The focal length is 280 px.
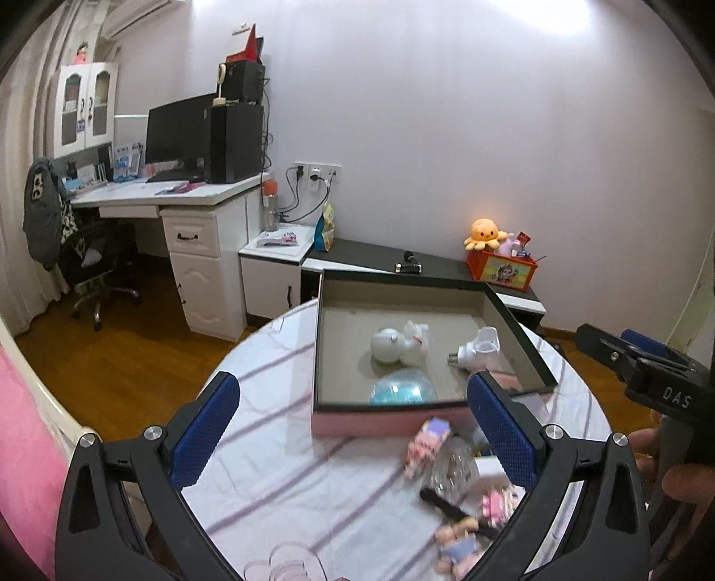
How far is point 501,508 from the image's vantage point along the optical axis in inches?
6.34

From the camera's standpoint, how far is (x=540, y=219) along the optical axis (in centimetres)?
120.8

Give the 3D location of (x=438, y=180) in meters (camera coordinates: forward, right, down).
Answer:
(1.225, 0.432, -0.559)

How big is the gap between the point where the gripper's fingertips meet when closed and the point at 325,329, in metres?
0.248

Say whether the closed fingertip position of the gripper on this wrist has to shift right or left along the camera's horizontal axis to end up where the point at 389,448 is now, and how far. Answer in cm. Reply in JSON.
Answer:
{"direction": "right", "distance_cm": 3.9}

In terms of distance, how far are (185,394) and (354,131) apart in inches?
56.29

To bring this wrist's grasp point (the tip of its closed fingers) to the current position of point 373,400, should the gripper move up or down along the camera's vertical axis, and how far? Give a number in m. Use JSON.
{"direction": "down", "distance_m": 0.074}

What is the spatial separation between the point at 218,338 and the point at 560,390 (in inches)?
54.77

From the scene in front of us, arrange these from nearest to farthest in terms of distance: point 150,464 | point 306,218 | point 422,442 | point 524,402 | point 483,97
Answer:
1. point 150,464
2. point 422,442
3. point 524,402
4. point 483,97
5. point 306,218

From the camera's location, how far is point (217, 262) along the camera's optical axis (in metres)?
1.031

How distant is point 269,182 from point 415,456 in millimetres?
1327

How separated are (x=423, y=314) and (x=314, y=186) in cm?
111.1

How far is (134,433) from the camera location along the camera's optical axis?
739mm

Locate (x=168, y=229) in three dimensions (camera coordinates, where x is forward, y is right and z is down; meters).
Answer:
(0.961, -0.773, -0.272)

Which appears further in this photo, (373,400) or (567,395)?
(567,395)

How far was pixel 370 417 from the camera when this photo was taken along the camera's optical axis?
8.86 inches

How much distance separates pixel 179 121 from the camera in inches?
41.13

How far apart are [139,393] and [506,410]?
1352 mm

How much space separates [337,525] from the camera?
16.7cm

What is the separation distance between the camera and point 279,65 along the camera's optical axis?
1.001 metres

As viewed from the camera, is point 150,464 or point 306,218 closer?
point 150,464

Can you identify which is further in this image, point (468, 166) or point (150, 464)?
point (468, 166)

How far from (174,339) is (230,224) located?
0.697 metres

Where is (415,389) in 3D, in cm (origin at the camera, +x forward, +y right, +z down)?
(26.3, 6.6, 9.7)

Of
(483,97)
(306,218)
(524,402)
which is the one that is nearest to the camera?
(524,402)

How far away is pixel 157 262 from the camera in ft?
5.772

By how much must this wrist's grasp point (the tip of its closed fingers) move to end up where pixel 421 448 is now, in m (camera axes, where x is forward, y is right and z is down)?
(0.071, 0.060, 0.096)
